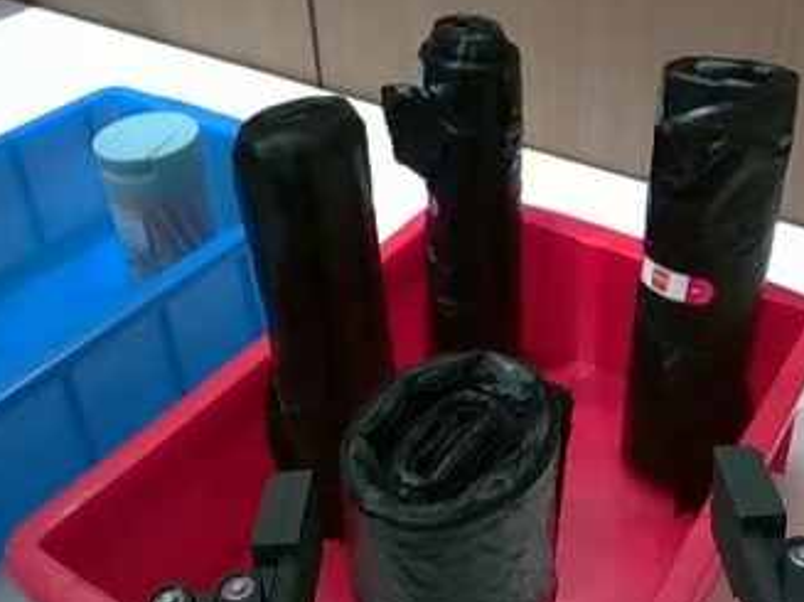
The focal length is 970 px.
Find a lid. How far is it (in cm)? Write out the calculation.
Position in the image: (148, 153)
Endpoints: (94, 151), (200, 151)
Span in the image = 200 − 94 = 106 px
Real span ≈ 4.7 cm
Distance = focal length × real span ÷ span in the image = 970 × 4.7 ÷ 106 = 43.0 cm
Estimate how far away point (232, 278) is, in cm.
41.8
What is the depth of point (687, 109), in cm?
31.6
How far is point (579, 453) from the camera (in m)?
0.392
